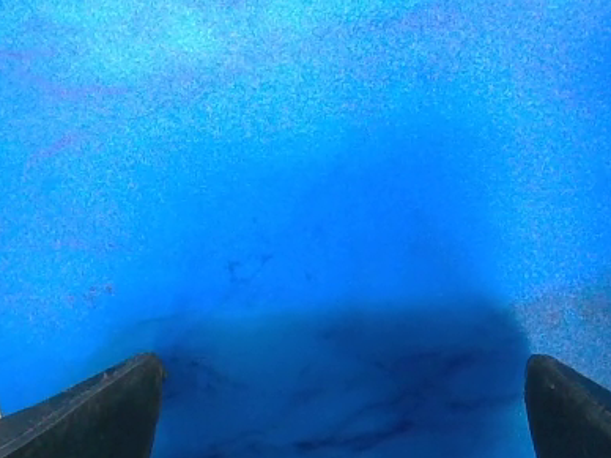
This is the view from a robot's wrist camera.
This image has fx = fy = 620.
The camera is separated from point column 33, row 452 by 9.5 centimeters.
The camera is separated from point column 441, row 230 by 14.7 centimeters.
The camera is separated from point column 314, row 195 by 14.6 centimeters.
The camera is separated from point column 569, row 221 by 14.5 centimeters.
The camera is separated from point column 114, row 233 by 14.9 centimeters.
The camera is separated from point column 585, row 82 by 14.0 centimeters.
